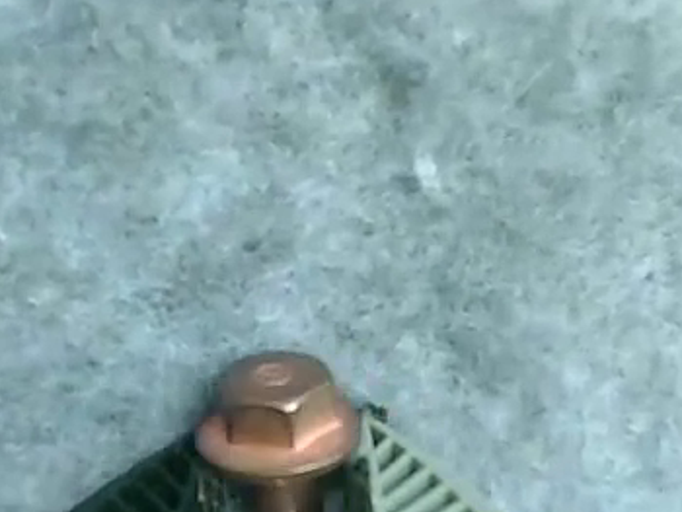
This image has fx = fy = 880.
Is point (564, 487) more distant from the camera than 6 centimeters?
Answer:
Yes
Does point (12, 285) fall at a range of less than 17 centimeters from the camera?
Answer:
Yes
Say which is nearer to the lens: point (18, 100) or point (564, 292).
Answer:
Point (18, 100)
